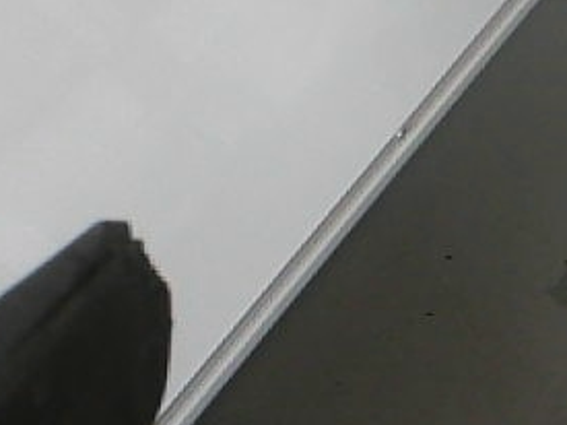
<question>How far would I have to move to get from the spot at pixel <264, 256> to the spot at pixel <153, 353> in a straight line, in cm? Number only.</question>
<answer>36.1</answer>
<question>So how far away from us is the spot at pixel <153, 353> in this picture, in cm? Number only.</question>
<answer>12.1</answer>
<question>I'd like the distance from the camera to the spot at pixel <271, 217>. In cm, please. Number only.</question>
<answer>47.5</answer>
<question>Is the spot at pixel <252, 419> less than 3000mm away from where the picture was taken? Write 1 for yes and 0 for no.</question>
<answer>1</answer>
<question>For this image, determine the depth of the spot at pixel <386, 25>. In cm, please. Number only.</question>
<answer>47.1</answer>
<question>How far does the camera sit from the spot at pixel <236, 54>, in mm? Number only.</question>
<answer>428</answer>
